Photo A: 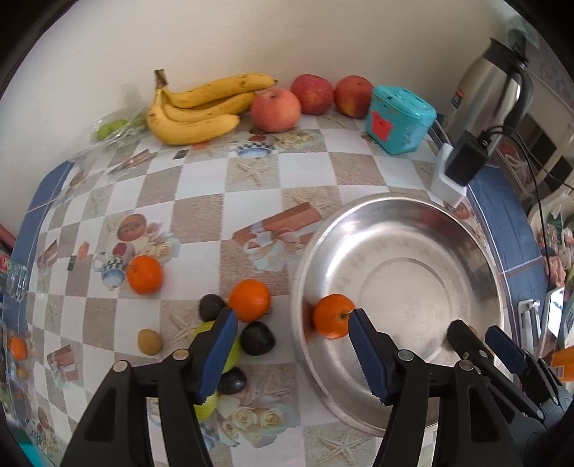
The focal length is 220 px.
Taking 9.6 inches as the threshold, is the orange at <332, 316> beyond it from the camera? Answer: Nope
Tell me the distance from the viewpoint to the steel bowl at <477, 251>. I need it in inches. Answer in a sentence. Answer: The camera is 7.3 inches from the steel bowl at <477, 251>.
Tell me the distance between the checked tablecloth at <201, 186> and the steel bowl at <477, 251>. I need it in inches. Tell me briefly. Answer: Approximately 13.4 inches.
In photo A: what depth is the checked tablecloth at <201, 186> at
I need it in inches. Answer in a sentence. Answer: It's 9.8 inches away.
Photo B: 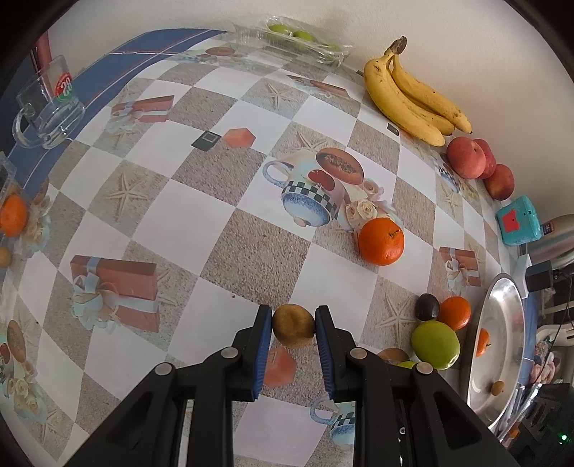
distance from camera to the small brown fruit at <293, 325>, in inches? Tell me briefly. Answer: 4.5 inches or so.
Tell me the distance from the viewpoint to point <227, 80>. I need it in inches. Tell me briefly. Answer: Somewhere near 8.1 inches.
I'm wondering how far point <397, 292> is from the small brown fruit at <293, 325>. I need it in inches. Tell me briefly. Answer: Somewhere around 4.7 inches.
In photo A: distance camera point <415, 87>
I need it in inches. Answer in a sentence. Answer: Point <415, 87> sits about 12.6 inches away.
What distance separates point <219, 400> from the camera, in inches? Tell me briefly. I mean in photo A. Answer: Roughly 6.2 inches from the viewpoint.
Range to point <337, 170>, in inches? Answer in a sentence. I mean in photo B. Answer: I'd say 8.0 inches.
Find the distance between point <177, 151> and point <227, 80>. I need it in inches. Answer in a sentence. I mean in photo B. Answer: I'd say 5.1 inches.
